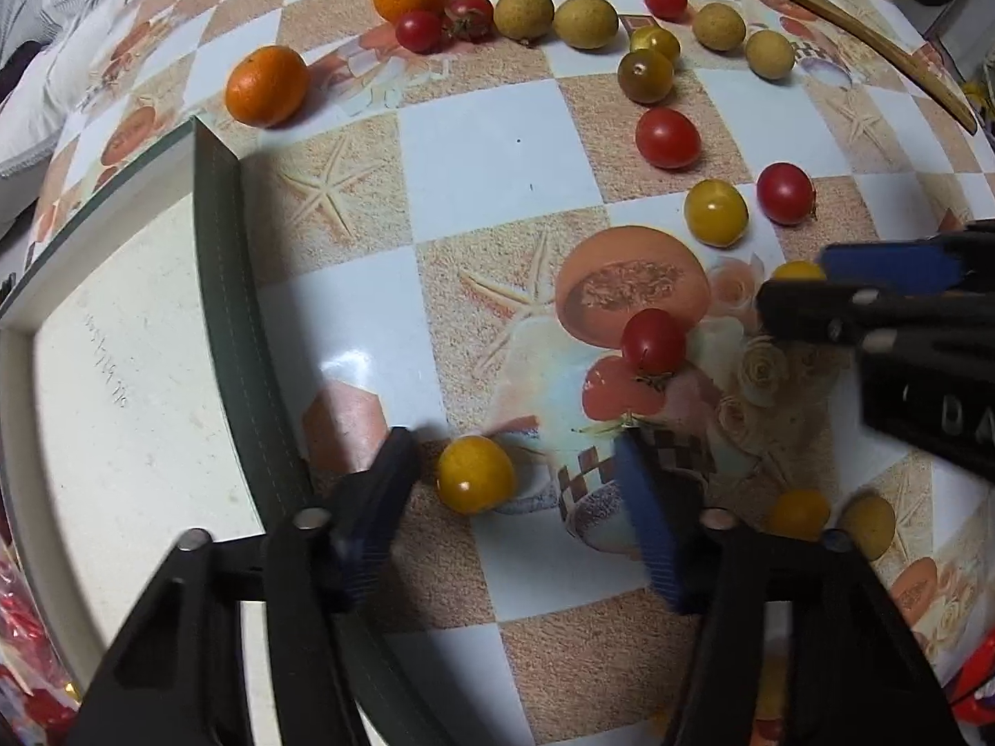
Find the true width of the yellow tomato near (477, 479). For the yellow tomato near (477, 479), the width is 0.8 inches.
